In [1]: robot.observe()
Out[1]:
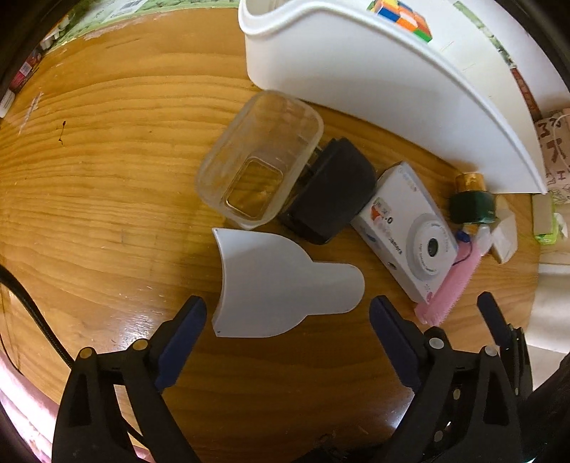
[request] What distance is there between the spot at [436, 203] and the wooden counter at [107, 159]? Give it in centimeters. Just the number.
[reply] 25.6
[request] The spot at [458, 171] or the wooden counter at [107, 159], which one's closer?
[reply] wooden counter at [107, 159]
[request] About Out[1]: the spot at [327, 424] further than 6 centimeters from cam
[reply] yes
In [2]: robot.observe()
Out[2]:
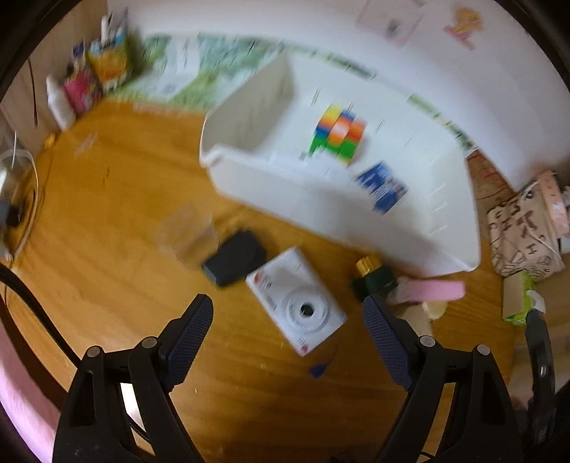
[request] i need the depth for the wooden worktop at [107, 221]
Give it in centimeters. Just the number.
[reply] 19.7
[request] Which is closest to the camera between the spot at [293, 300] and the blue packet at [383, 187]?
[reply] spot at [293, 300]
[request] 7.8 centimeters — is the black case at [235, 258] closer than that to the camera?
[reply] no
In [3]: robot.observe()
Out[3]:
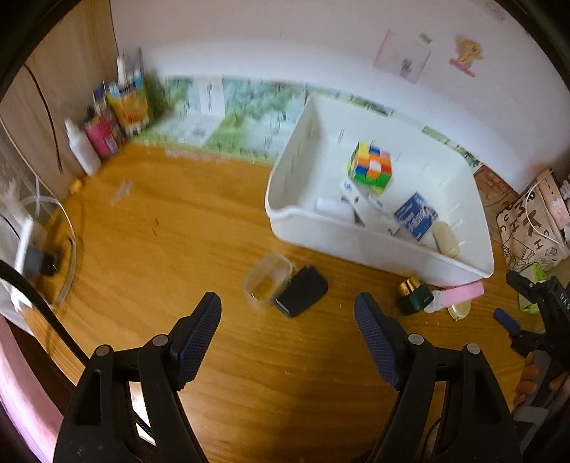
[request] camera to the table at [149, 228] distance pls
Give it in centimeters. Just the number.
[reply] 26.3
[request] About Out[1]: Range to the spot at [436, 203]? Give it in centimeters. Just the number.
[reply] 15.2
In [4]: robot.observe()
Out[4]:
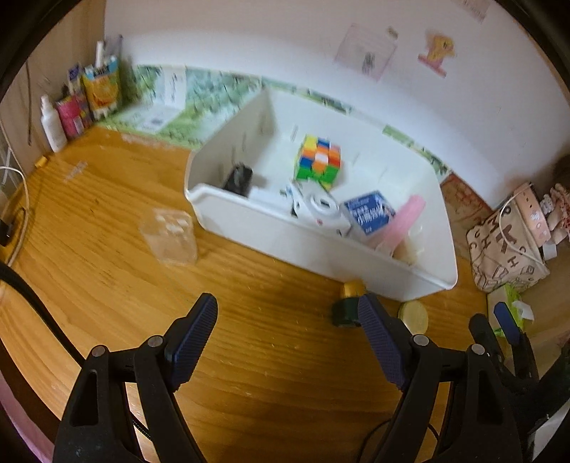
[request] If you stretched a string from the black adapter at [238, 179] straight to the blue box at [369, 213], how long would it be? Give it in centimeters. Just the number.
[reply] 17.3
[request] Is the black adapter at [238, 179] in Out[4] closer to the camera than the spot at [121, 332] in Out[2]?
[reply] no
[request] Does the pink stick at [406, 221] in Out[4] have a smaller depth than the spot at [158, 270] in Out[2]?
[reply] no
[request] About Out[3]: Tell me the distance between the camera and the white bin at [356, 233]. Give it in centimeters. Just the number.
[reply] 20.1
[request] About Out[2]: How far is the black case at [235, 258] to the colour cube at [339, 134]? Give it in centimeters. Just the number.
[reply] 17.5
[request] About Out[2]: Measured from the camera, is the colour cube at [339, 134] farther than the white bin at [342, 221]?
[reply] yes
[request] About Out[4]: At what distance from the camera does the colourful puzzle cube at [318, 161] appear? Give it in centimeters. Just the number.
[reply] 26.9
